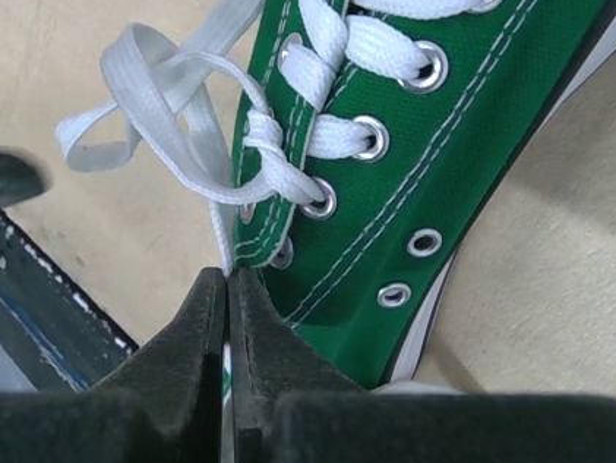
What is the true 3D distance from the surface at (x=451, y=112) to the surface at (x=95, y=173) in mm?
217 mm.

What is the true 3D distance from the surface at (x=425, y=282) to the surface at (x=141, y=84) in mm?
83 mm.

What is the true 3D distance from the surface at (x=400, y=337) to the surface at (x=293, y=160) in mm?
67 mm.

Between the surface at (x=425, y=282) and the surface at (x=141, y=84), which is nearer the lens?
The surface at (x=141, y=84).

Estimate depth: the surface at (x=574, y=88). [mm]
144 mm.

